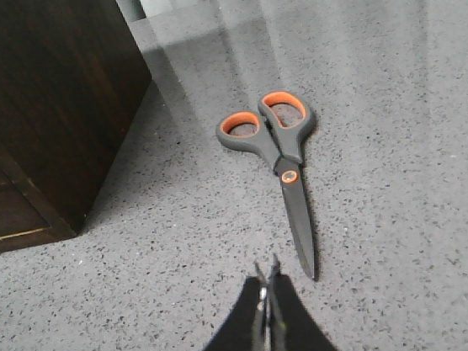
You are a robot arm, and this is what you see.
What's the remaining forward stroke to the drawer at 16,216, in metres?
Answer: About 0.163 metres.
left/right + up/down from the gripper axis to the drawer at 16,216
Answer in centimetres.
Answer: 16.9 centimetres left and 4.3 centimetres down.
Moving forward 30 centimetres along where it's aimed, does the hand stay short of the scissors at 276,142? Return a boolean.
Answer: False
